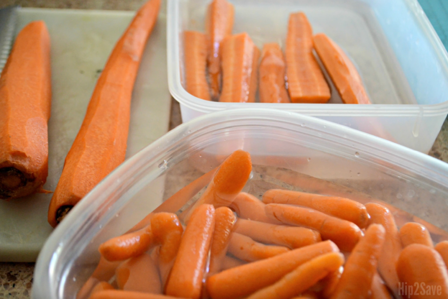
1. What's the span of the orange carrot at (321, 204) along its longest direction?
approximately 5.6 cm
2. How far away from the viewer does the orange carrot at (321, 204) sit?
approximately 27.1 cm
